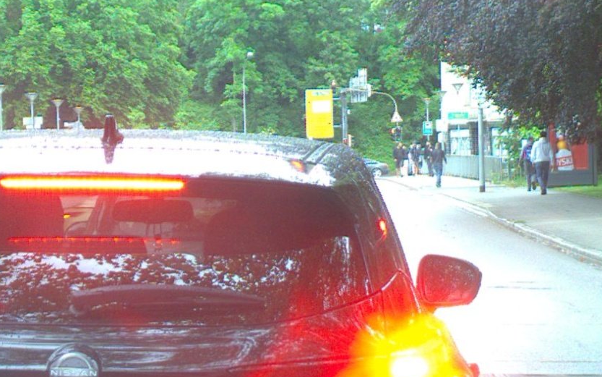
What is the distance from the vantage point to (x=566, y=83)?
57943mm

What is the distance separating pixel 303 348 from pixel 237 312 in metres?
0.23

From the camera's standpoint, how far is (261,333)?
527 centimetres

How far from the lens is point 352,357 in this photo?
16.6 feet

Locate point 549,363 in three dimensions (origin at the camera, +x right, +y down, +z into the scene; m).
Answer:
(1.90, 1.33, 18.95)

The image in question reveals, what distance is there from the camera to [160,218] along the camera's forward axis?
5239 millimetres

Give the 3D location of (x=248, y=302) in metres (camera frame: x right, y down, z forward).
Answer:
(-0.11, 0.24, 5.16)

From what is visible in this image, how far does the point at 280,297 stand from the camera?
206 inches

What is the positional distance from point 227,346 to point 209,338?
0.07 m

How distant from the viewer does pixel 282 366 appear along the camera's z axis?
16.9 ft

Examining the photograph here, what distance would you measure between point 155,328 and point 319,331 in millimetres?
346

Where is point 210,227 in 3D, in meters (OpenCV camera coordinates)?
(-0.19, 0.08, 5.12)

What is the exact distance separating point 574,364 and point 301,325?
13.9m

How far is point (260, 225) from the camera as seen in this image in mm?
5290

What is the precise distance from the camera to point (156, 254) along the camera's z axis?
5.17m

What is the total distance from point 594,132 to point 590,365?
1987 inches

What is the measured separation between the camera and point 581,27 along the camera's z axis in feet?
192

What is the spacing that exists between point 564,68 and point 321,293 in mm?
58267
